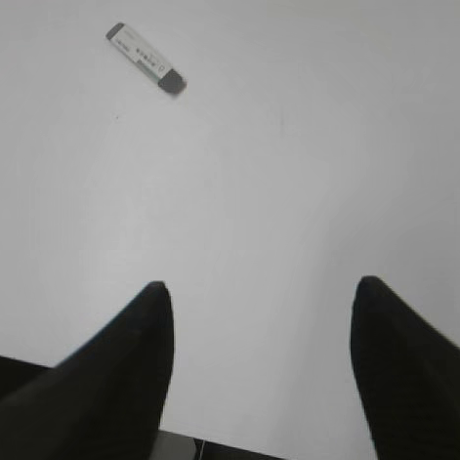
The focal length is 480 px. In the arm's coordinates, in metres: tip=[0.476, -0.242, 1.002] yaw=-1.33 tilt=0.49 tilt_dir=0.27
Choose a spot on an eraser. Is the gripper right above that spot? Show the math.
Eraser: at (147, 59)
Going straight down, the gripper lands at: (263, 271)
Error right in the image ~ -0.080 m
Error up in the image ~ 0.149 m
Image right, in the arm's axes = (cos(yaw), sin(yaw)) = (cos(-1.33), sin(-1.33)) = (0.238, -0.971)
Image up, in the arm's axes = (-sin(yaw), cos(yaw)) = (0.971, 0.238)
Move = error right * image right + error up * image up = -0.080 * (0.238, -0.971) + 0.149 * (0.971, 0.238) = (0.126, 0.113) m
Target = tip + move = (0.476, -0.242) + (0.126, 0.113) = (0.602, -0.129) m
Distance to move = sqrt(0.126**2 + 0.113**2) = 0.169 m
Lined up (within 0.02 m)? 0.169 >= 0.02, so no
